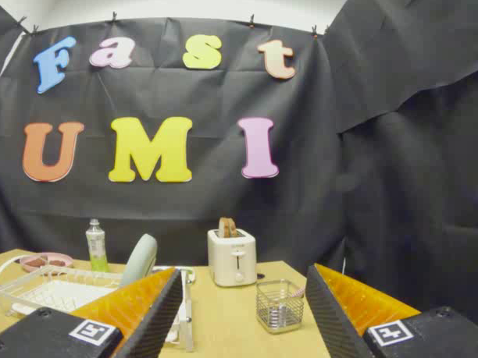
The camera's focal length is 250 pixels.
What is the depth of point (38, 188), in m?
0.806
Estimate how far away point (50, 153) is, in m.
0.844
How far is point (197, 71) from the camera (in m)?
1.071
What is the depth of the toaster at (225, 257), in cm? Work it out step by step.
Actual span ≈ 13.3 cm
Opposite edges: (208, 257), (256, 257)
Span in the image = 256 - 208 = 48 px
Distance from the camera = focal length * actual span / span in the image = 250 * 13.3 / 48 = 69.3 cm
